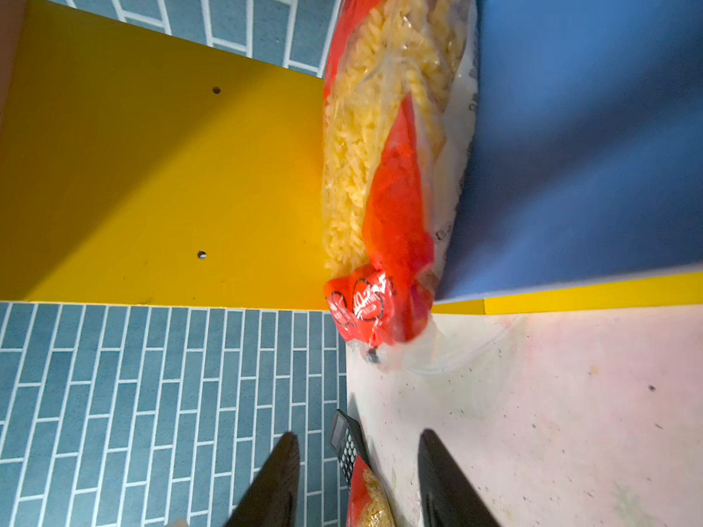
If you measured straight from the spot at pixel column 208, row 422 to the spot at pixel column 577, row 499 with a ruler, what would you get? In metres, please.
0.680 metres.
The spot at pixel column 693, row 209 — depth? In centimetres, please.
6.7 centimetres.
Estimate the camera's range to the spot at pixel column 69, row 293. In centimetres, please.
19.1 centimetres.
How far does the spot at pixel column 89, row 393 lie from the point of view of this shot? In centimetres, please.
60.1 centimetres.
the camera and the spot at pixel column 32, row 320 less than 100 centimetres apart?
Yep.
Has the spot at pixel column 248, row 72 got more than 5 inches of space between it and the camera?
Yep.
